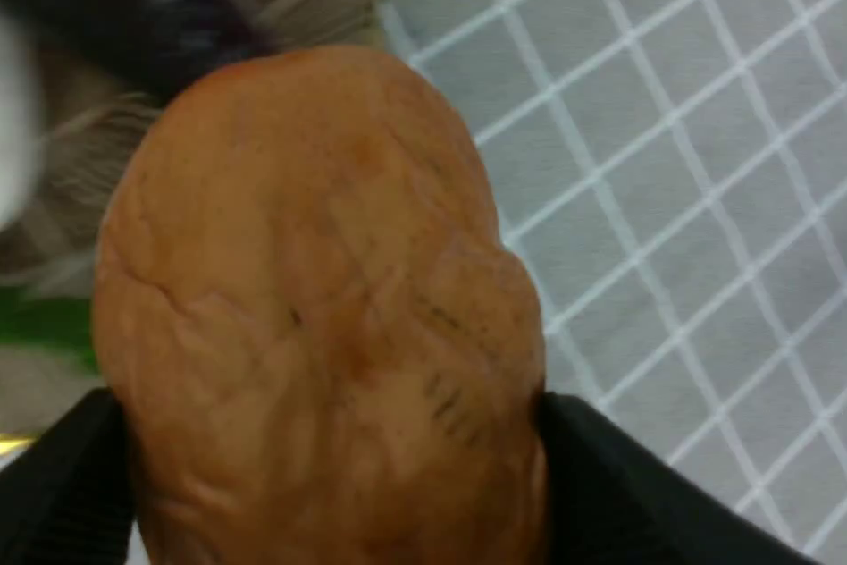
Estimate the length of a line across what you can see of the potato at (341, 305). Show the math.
Physical size ≈ 6.0 cm
Edges: (94, 305), (540, 305)
Apparent size = 540 - 94 = 446 px
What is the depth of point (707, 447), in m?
0.34
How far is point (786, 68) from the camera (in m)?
0.38
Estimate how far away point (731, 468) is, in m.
0.34
